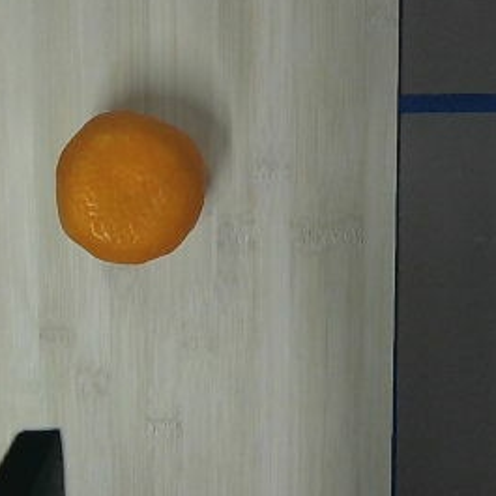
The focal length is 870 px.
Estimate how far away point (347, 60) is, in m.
0.445
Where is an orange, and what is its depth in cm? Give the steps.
Location: (130, 171)
Opposite edges: (131, 111), (131, 262)
Apparent size = 262 − 111 = 151 px
Actual size ≈ 7.0 cm
Depth = focal length × actual size / apparent size = 870 × 7.0 / 151 = 40.3 cm
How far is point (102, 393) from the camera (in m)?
0.467
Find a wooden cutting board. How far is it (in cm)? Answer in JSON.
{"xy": [214, 382], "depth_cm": 46.5}
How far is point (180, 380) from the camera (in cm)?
46.5
